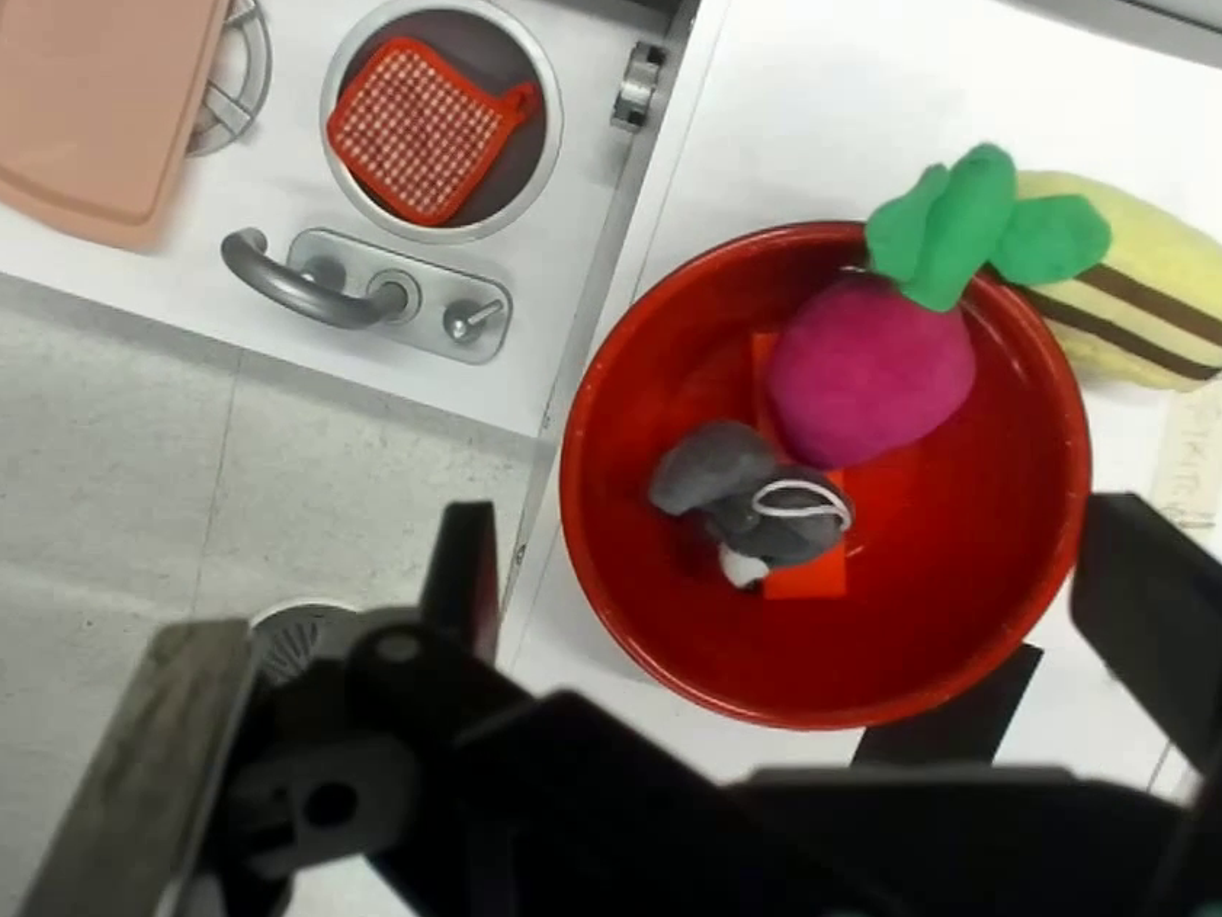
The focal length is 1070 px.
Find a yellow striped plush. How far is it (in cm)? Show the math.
Position in the image: (1183, 253)
Opposite edges: (1113, 378), (1147, 203)
Span in pixels = √((1147 − 1113)² + (378 − 203)²) = 178 px
Physical span ≈ 5.5 cm
Depth = focal length × physical span / span in pixels = 1070 × 5.5 / 178 = 33.1 cm
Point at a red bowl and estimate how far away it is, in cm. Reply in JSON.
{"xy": [933, 615], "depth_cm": 36.1}
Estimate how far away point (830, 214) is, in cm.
36.0
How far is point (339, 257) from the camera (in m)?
0.749
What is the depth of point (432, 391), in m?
0.776
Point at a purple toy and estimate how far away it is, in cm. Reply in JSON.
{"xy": [871, 369], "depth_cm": 30.4}
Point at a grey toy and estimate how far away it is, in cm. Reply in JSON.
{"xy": [718, 465], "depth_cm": 33.7}
